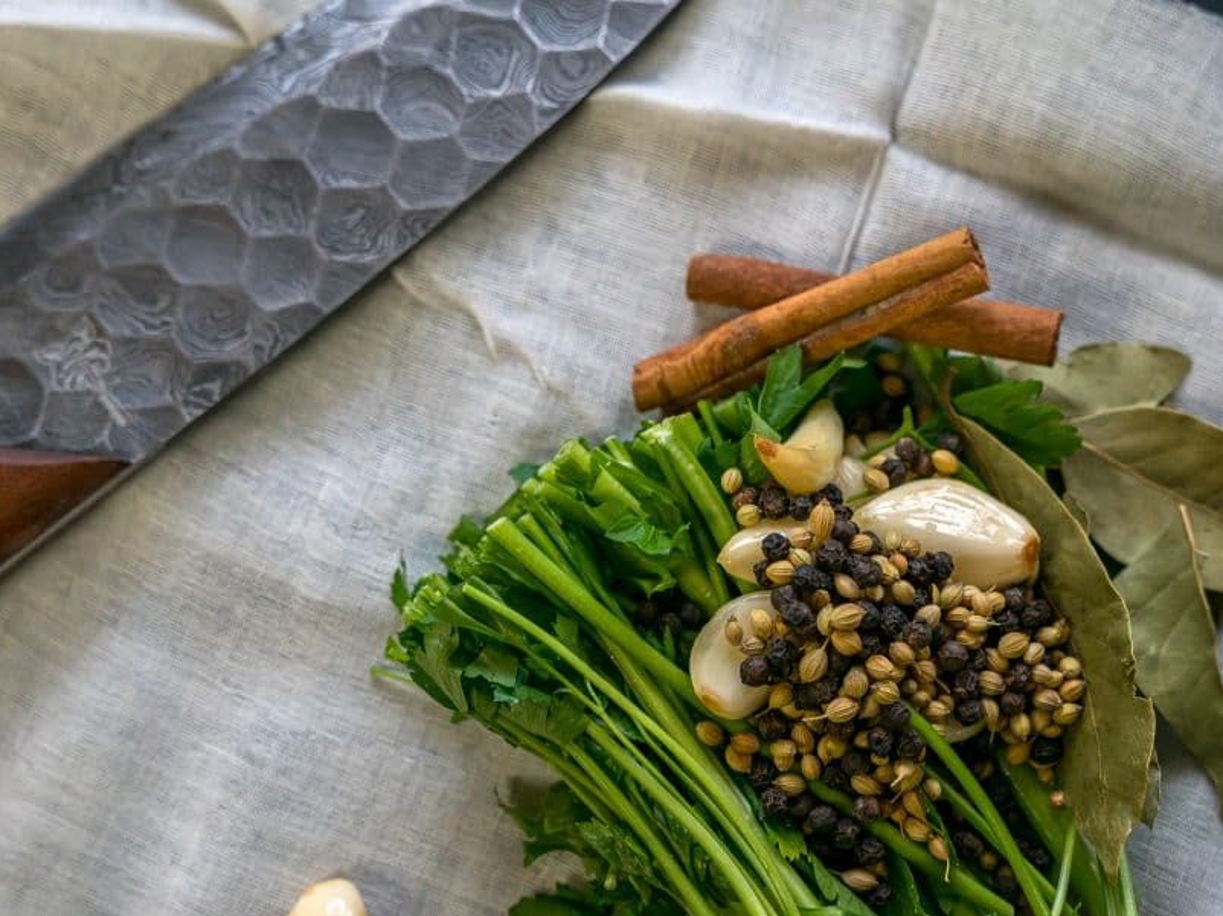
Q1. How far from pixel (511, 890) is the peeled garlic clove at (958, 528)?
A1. 12.7 cm

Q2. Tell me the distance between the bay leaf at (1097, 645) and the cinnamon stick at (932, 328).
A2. 7.5 cm

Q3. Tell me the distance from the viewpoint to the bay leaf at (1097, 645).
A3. 35.2 cm

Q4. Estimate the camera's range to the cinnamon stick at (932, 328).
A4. 37.9 cm

